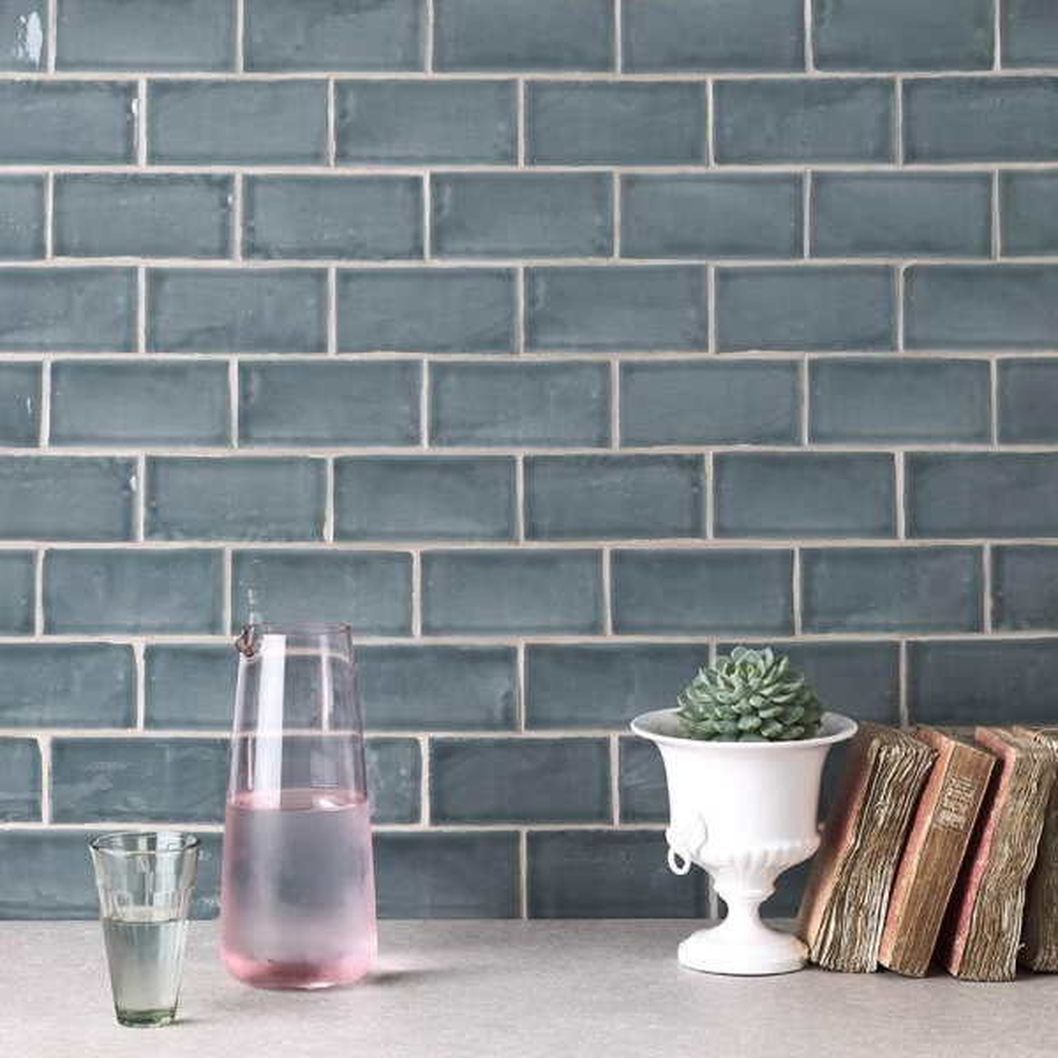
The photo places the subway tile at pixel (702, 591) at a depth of 2.0 m.
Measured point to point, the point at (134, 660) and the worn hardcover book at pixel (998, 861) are 0.7 m apart.
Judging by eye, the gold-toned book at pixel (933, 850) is 1.8 m from the camera.
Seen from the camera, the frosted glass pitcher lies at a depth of 1.8 m.
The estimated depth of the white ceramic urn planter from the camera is 1.8 m.
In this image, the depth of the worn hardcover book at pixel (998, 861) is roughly 1.8 m.
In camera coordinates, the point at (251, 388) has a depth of 2.0 m.
